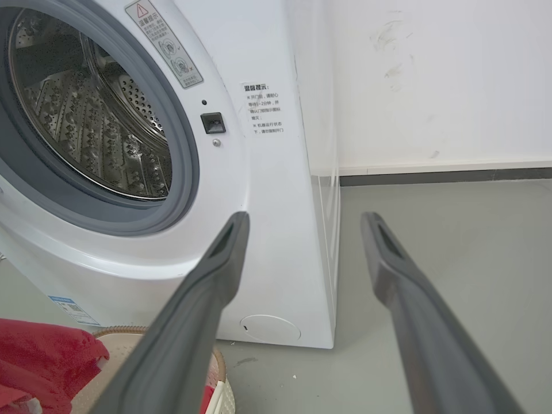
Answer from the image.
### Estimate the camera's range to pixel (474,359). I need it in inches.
about 2.2 inches

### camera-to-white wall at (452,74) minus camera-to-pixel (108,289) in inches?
about 6.2 inches

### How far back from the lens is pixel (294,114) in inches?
about 10.5 inches

